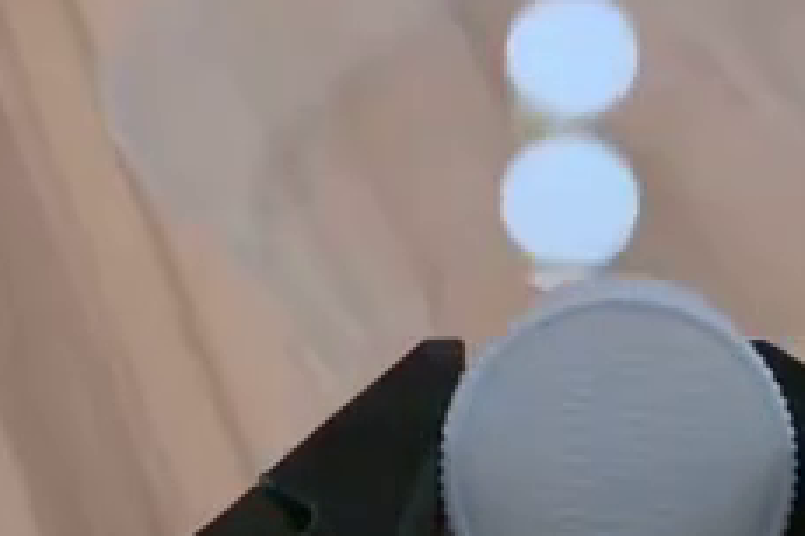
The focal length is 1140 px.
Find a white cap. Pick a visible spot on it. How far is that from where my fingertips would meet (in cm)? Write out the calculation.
Where the fingertips would meet: pixel (615, 383), depth: about 10.9 cm
White cap: pixel (621, 429), depth: about 8.0 cm
Ahead = object depth - fingertip depth = 8.0 - 10.9 = -2.9 cm
Right of the fingertips: about -0.2 cm
Down from the fingertips: about -0.2 cm
Distance = sqrt(ahead^2 + right^2 + down^2) = sqrt((-2.9)^2 + (-0.2)^2 + (-0.2)^2) = 2.9 cm
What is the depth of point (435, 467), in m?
0.081
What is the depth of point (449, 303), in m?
0.281
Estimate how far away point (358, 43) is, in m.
0.296
